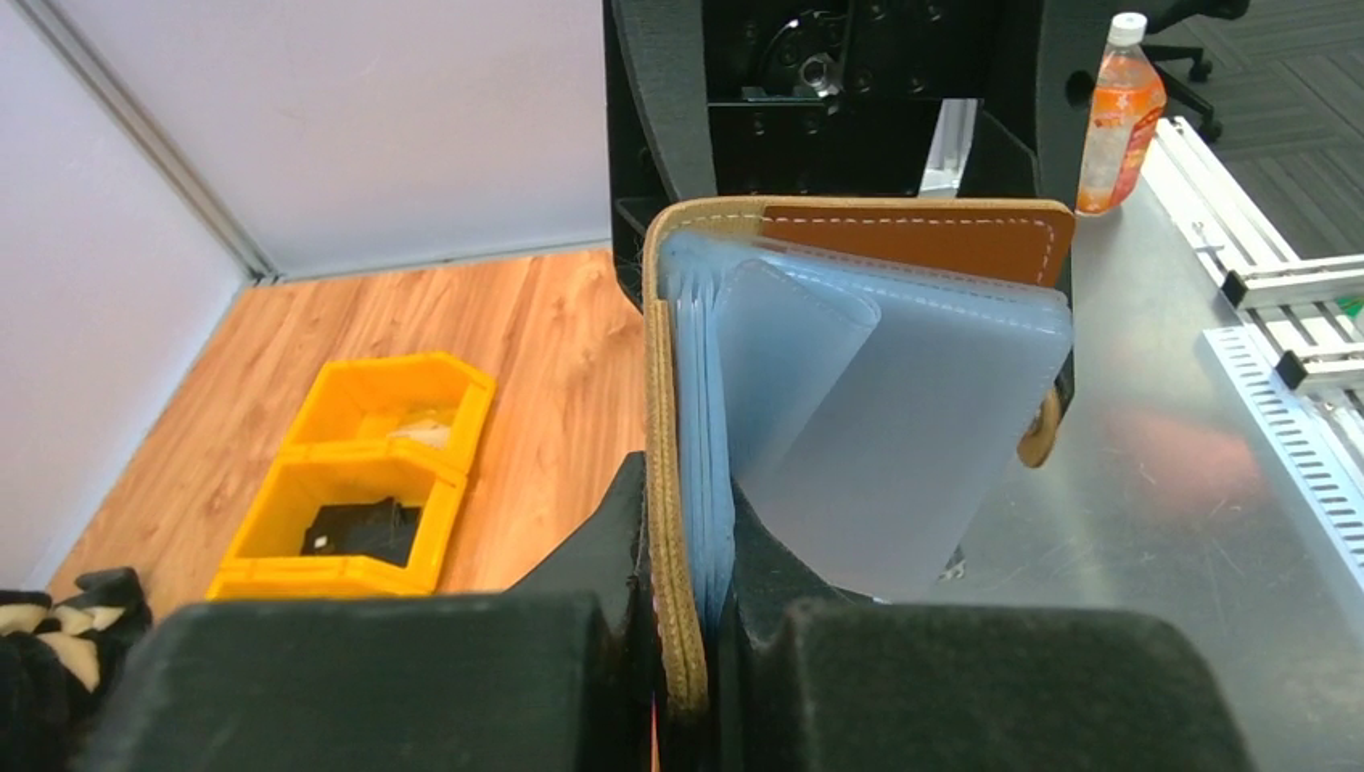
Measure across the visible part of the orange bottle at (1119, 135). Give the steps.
Physical size ~ 16.7 cm
Opposite edges: (1100, 213), (1141, 49)
Size in the image = sqrt((1141 - 1100)**2 + (213 - 49)**2) = 169 px
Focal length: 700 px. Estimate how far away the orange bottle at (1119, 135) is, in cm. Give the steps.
Distance = focal length * physical size / size in the image = 700 * 16.7 / 169 = 69.2 cm
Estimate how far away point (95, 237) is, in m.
0.82
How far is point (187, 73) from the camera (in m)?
0.83
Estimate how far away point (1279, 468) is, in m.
0.57
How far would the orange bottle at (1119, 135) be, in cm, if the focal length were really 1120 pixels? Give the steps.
Distance = focal length * physical size / size in the image = 1120 * 16.7 / 169 = 110.7 cm
